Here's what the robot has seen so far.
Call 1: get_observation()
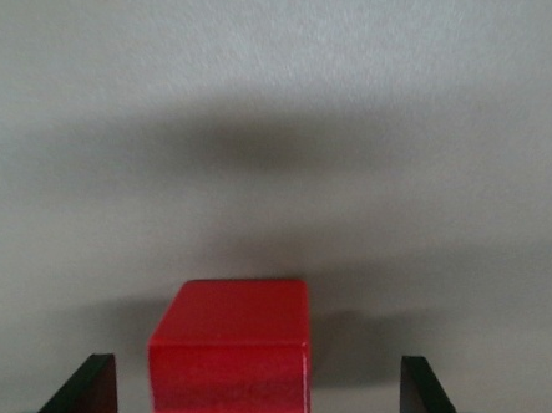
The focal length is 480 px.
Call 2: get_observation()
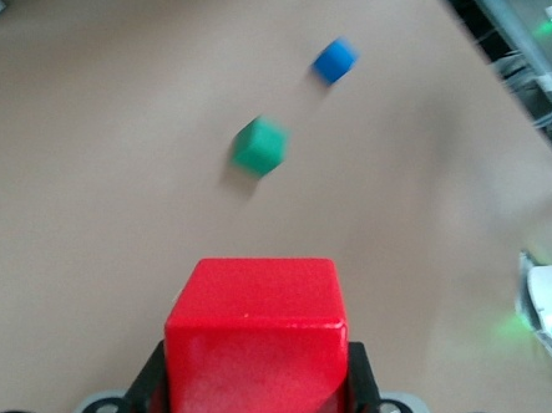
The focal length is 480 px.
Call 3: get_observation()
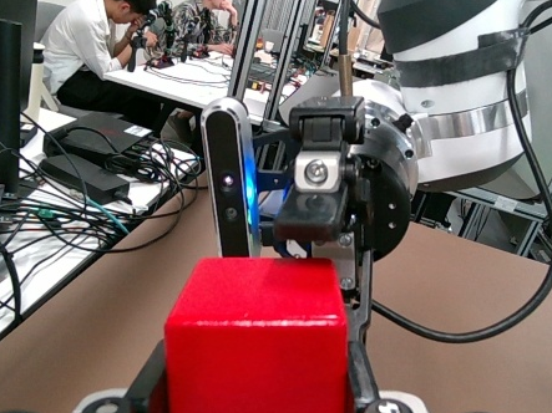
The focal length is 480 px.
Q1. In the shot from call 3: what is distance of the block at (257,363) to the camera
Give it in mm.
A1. 131 millimeters

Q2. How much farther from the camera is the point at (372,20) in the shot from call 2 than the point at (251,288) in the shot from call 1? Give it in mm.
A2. 895 millimeters

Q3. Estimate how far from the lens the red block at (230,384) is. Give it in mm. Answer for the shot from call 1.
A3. 144 millimeters

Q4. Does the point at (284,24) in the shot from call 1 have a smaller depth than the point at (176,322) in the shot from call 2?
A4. no

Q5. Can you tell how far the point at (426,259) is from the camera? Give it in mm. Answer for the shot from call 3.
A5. 1212 millimeters

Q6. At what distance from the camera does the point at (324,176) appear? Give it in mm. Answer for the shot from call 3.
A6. 196 millimeters

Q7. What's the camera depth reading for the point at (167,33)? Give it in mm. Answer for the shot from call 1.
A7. 169 millimeters

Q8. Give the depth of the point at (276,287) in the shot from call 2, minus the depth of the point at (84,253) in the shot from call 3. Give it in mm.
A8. -714 millimeters

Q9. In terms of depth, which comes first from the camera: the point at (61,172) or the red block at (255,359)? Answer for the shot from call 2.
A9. the red block at (255,359)

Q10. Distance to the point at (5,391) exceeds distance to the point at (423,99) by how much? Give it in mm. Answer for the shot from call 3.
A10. 219 millimeters

